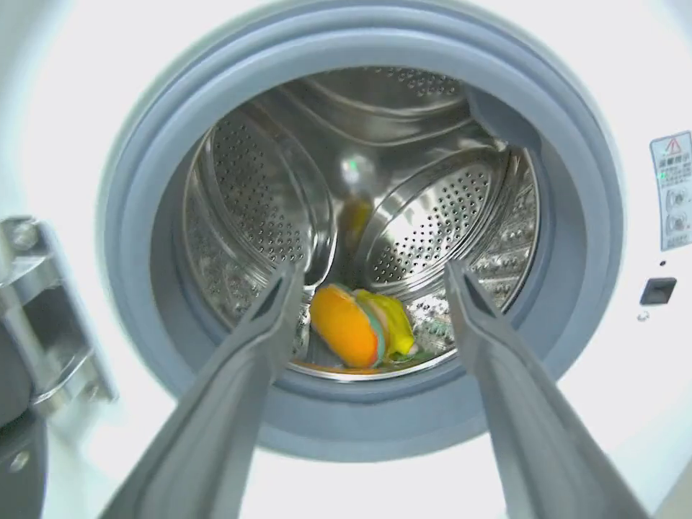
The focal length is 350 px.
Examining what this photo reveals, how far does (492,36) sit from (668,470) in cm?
40.9

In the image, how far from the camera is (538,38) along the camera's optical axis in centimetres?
16.5

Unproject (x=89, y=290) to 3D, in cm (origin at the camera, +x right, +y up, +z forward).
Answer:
(-16.2, -1.9, 23.7)

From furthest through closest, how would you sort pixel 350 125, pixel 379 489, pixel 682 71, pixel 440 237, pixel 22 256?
1. pixel 440 237
2. pixel 350 125
3. pixel 379 489
4. pixel 22 256
5. pixel 682 71

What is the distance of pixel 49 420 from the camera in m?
0.267

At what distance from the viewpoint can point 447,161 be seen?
56.4 centimetres

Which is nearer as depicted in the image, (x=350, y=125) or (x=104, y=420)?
(x=104, y=420)

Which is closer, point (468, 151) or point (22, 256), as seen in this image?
point (22, 256)

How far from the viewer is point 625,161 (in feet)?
0.626

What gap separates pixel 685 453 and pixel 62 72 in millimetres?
536

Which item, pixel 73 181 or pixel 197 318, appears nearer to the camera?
pixel 73 181

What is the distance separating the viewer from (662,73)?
167mm

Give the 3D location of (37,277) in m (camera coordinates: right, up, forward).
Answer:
(-0.180, -0.010, 0.218)

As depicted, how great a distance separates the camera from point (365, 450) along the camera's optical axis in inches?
11.92

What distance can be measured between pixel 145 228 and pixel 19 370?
0.110 metres

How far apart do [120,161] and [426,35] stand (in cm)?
17.4

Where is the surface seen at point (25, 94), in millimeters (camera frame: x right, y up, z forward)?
(-162, 84, 183)

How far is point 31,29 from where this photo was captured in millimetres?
167

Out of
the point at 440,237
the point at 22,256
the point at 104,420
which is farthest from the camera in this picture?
the point at 440,237

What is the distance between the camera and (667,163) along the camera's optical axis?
18.9 centimetres

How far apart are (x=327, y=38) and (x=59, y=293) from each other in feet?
0.732

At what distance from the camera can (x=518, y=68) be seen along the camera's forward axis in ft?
0.559

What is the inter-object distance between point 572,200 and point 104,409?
14.40 inches
